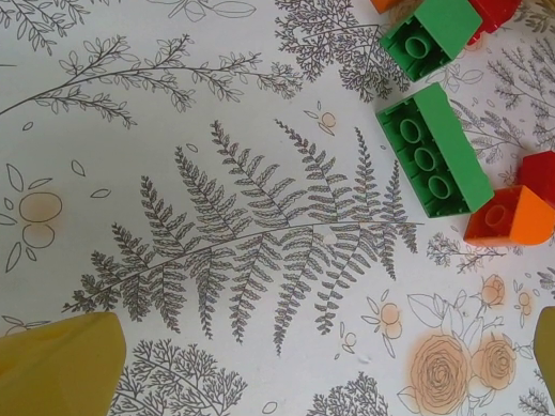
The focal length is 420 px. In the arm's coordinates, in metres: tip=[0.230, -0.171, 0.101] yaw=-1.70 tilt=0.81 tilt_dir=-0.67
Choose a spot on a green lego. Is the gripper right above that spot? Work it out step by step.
Green lego: at (422, 129)
Spot straight below the gripper: (226, 303)
Offset right in the picture ≈ 0.088 m
Offset up in the picture ≈ 0.079 m
Picture right, in the arm's axes = (cos(yaw), sin(yaw)) = (cos(-1.70), sin(-1.70)) = (-0.129, -0.992)
Picture up, in the arm's axes = (-sin(yaw), cos(yaw)) = (0.992, -0.129)
Move = offset right × picture right + offset up × picture up = 0.088 × (-0.129, -0.992) + 0.079 × (0.992, -0.129) = (0.067, -0.097) m
Target = tip + move = (0.230, -0.171) + (0.067, -0.097) = (0.297, -0.268) m
Distance to move = √(0.067² + (-0.097)²) = 0.118 m
Lined up (within 0.02 m)? 0.118 ≥ 0.02, so no
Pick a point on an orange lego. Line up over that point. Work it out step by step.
Orange lego: at (515, 217)
Spot straight below the gripper: (226, 303)
Offset right in the picture ≈ 0.137 m
Offset up in the picture ≈ 0.037 m
Picture right, in the arm's axes = (cos(yaw), sin(yaw)) = (cos(-1.70), sin(-1.70)) = (-0.129, -0.992)
Picture up, in the arm's axes = (-sin(yaw), cos(yaw)) = (0.992, -0.129)
Move = offset right × picture right + offset up × picture up = 0.137 × (-0.129, -0.992) + 0.037 × (0.992, -0.129) = (0.019, -0.141) m
Target = tip + move = (0.230, -0.171) + (0.019, -0.141) = (0.249, -0.312) m
Distance to move = √(0.019² + (-0.141)²) = 0.142 m
Lined up already (within 0.02 m)? 0.142 ≥ 0.02, so no
